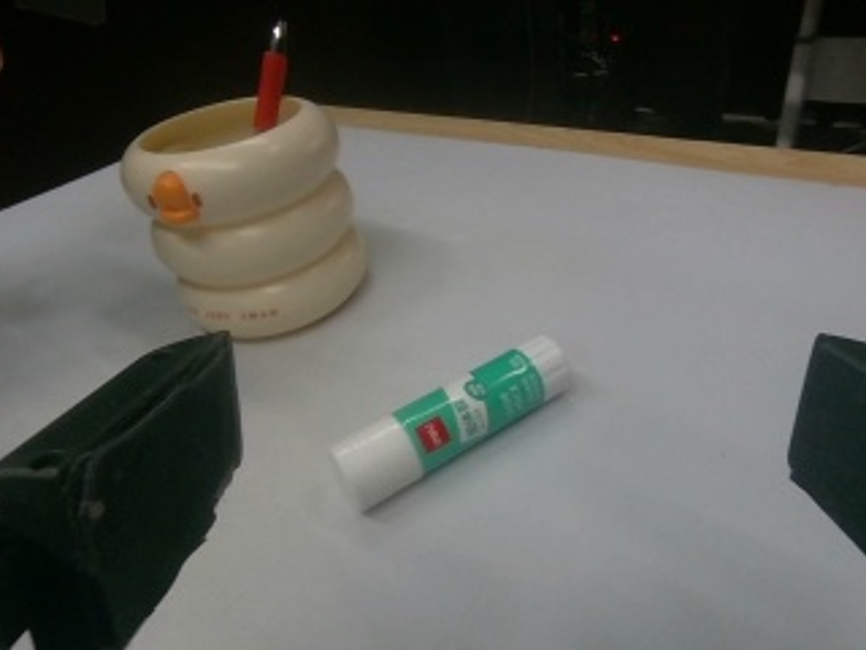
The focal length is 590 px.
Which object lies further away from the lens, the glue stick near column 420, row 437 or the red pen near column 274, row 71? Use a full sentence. In this photo, of the glue stick near column 420, row 437 and the red pen near column 274, row 71, the more distant one is the red pen.
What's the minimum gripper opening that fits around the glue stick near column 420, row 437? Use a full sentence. A gripper closing on the glue stick near column 420, row 437 needs an opening of about 24 millimetres.
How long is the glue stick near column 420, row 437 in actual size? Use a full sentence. Taking its longest dimension, the glue stick near column 420, row 437 measures about 93 millimetres.
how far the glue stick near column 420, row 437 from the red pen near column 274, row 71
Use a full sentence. Measured point to point, the glue stick near column 420, row 437 and the red pen near column 274, row 71 are 200 millimetres apart.
